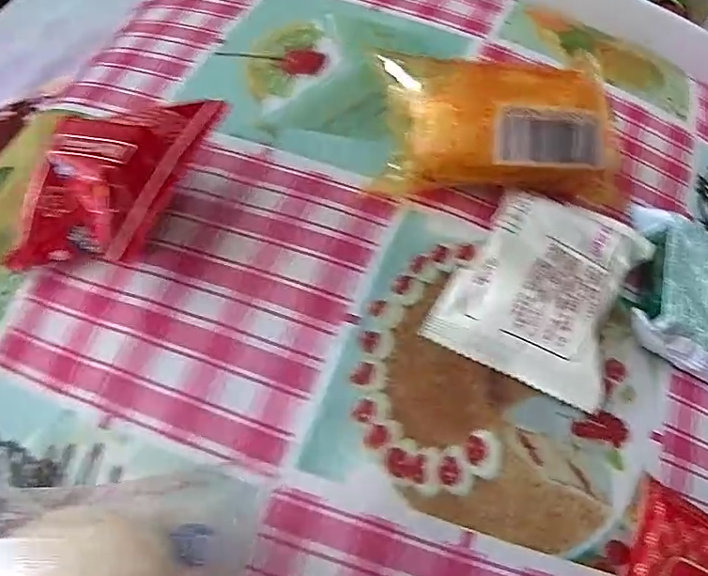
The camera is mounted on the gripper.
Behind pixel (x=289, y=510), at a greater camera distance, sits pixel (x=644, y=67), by 13.4 cm.
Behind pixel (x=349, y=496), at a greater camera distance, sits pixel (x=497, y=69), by 4.1 cm.
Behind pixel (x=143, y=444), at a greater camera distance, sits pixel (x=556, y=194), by 5.6 cm.
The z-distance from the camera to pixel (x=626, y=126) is 27.1 cm.
